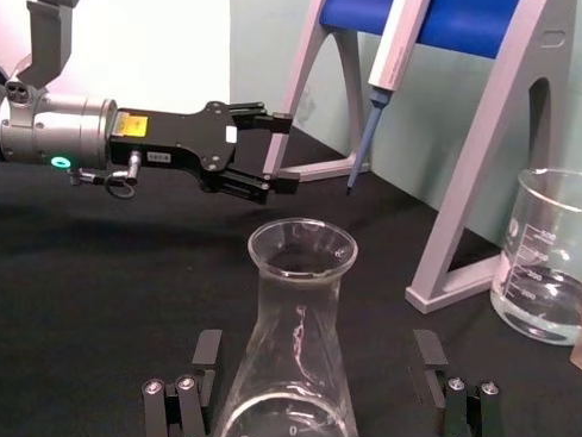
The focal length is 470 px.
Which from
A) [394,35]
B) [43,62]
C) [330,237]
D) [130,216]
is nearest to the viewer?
[330,237]

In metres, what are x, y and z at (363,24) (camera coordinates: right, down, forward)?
(0.074, -0.198, 0.468)

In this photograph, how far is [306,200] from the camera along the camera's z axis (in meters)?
0.572

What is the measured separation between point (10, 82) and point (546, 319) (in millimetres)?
424

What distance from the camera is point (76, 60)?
94.8 centimetres

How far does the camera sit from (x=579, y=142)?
40.6 centimetres

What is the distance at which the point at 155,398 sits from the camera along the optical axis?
13.3cm

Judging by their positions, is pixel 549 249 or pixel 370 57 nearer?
pixel 549 249

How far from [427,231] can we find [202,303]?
26.6 cm

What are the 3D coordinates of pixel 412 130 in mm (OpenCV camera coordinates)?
(154, -112, 588)

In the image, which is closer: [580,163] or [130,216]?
[580,163]

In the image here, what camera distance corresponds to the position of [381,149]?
648 mm

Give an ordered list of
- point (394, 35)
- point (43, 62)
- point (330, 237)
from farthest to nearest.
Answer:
point (394, 35), point (43, 62), point (330, 237)

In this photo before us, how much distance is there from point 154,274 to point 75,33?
0.728 m

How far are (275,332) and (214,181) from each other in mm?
191

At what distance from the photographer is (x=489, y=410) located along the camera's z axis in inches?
5.18

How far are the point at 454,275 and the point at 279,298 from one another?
0.920 ft

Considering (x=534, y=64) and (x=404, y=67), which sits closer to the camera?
(x=534, y=64)

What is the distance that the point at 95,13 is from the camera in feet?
3.016

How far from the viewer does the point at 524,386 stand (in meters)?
0.327

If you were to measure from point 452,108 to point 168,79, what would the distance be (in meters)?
0.711

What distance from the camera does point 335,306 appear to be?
0.634ft

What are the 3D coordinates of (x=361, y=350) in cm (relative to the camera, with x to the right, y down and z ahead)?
(5.2, 9.7, 35.0)
